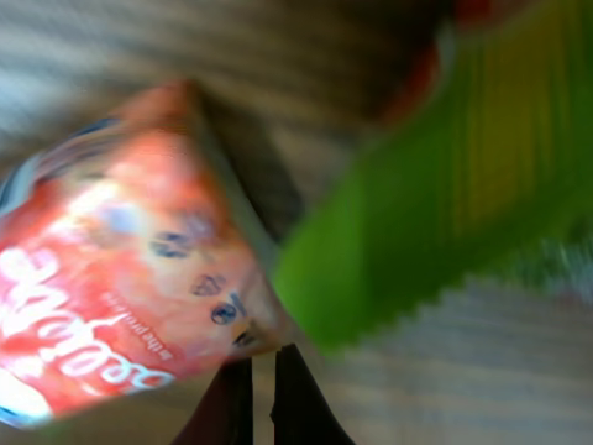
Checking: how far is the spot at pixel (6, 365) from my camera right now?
The spot at pixel (6, 365) sits about 80 mm away.
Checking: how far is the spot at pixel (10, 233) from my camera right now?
The spot at pixel (10, 233) sits about 70 mm away.
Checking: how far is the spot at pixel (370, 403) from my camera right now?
The spot at pixel (370, 403) sits about 168 mm away.
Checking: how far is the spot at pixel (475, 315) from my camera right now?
The spot at pixel (475, 315) sits about 133 mm away.
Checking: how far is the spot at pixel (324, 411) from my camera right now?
The spot at pixel (324, 411) sits about 64 mm away.
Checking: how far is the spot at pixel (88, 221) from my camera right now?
The spot at pixel (88, 221) sits about 69 mm away.
